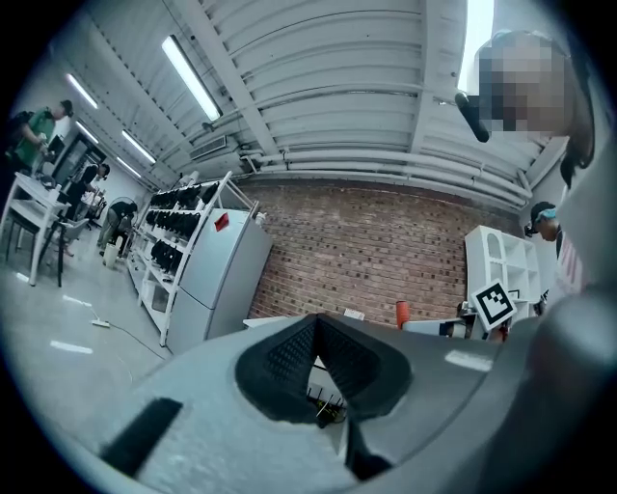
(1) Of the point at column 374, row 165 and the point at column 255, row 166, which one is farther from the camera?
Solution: The point at column 255, row 166
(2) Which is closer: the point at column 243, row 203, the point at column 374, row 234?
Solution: The point at column 374, row 234
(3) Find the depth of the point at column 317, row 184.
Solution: 196 centimetres
